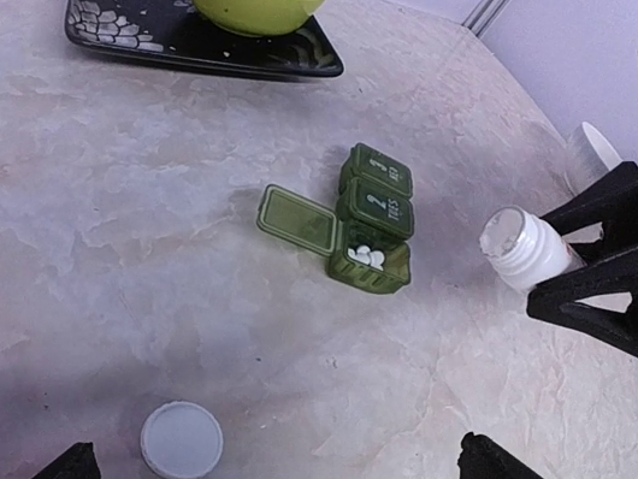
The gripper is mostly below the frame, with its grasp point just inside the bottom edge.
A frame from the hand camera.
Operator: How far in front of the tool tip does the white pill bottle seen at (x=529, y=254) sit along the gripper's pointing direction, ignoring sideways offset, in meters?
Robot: The white pill bottle seen at (x=529, y=254): 0.075 meters.
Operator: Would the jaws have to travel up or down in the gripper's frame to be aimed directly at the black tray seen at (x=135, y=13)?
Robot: It's up.
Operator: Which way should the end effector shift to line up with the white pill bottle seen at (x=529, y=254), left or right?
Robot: Right, that's it.
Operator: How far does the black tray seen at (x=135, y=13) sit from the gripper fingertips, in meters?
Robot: Estimated at 0.298 meters.
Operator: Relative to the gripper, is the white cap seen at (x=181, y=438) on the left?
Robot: yes
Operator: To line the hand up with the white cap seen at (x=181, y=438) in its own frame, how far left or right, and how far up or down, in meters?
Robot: Go 0.035 meters to the left and 0.032 meters down.
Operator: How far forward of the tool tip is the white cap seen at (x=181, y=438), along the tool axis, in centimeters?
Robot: About 3.5 centimeters along the axis.
